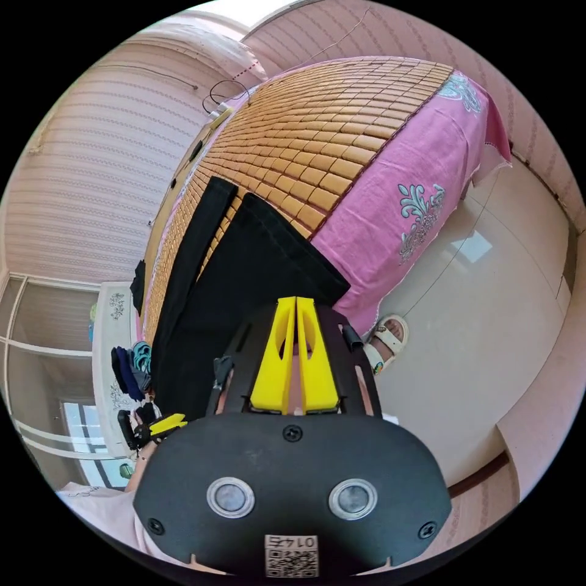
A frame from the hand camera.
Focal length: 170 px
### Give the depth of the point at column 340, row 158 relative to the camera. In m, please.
0.166 m

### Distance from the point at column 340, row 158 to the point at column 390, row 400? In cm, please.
75.9 cm

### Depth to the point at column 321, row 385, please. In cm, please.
6.3 cm

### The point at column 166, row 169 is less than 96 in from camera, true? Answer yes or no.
Yes

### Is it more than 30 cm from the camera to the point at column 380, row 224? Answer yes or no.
No

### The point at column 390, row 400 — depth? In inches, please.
21.4 in

